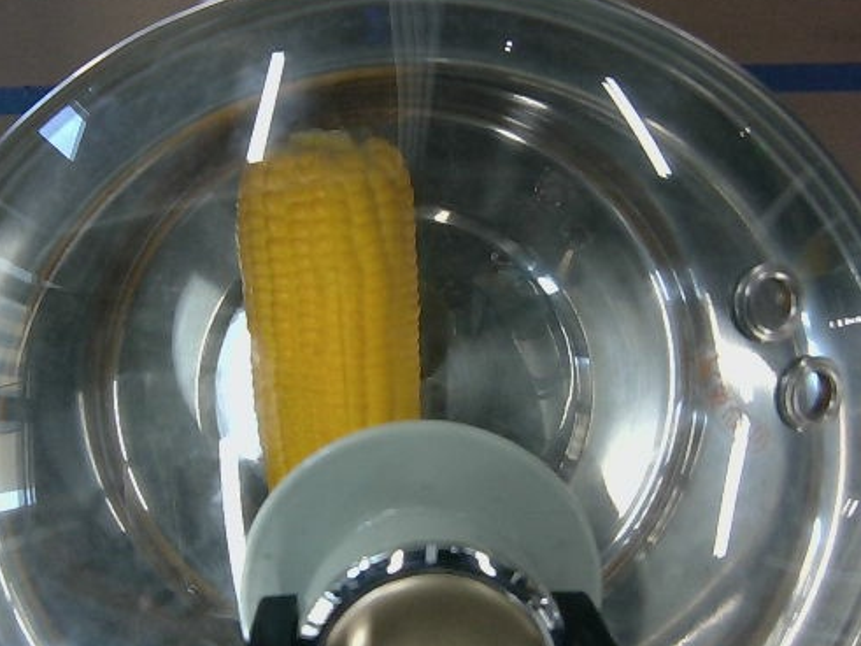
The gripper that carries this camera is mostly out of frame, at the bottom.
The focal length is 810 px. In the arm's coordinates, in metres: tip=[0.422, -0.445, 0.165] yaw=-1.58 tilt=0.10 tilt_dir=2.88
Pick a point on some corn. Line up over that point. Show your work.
Corn: at (325, 208)
Spot straight below the gripper: (423, 638)
Error right in the picture ≈ -0.022 m
Error up in the picture ≈ 0.082 m
Picture right, in the arm's axes = (cos(yaw), sin(yaw)) = (cos(-1.58), sin(-1.58)) = (-0.009, -1.000)
Picture up, in the arm's axes = (-sin(yaw), cos(yaw)) = (1.000, -0.009)
Move = error right × picture right + error up × picture up = -0.022 × (-0.009, -1.000) + 0.082 × (1.000, -0.009) = (0.082, 0.021) m
Goal = tip + move = (0.422, -0.445) + (0.082, 0.021) = (0.504, -0.424) m
Distance to move = √(0.082² + 0.021²) = 0.085 m
Lined up before moving (within 0.02 m)? 0.085 ≥ 0.02, so no
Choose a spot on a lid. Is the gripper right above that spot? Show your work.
Lid: at (667, 304)
Spot straight below the gripper: (423, 638)
Error right in the picture ≈ 0.080 m
Error up in the picture ≈ 0.050 m
Picture right, in the arm's axes = (cos(yaw), sin(yaw)) = (cos(-1.58), sin(-1.58)) = (-0.009, -1.000)
Picture up, in the arm's axes = (-sin(yaw), cos(yaw)) = (1.000, -0.009)
Move = error right × picture right + error up × picture up = 0.080 × (-0.009, -1.000) + 0.050 × (1.000, -0.009) = (0.049, -0.080) m
Goal = tip + move = (0.422, -0.445) + (0.049, -0.080) = (0.471, -0.525) m
Distance to move = √(0.049² + (-0.080)²) = 0.094 m
Lined up (within 0.02 m)? 0.094 ≥ 0.02, so no
